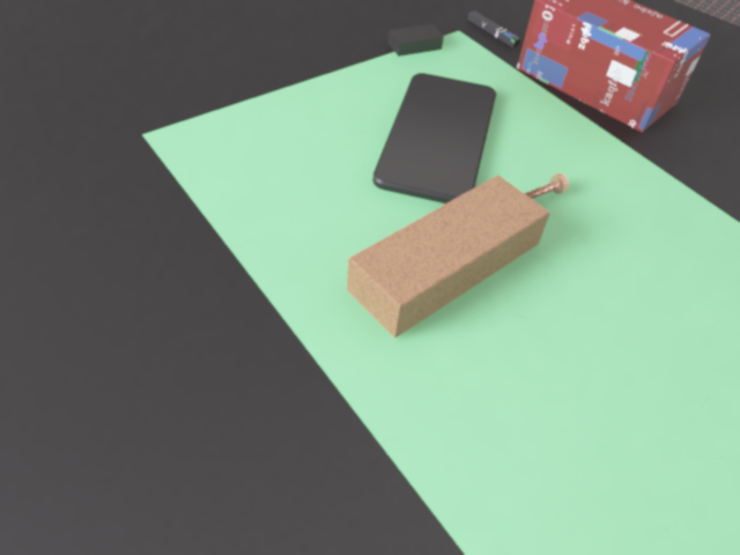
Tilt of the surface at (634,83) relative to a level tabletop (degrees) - 90 degrees
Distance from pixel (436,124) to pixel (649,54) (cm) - 16.6 cm
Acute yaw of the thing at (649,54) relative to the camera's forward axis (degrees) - 50 degrees
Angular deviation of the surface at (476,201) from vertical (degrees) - 90 degrees
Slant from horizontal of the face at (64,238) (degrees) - 0 degrees
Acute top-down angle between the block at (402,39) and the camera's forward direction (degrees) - 64 degrees
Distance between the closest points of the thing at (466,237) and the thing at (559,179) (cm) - 2.1 cm
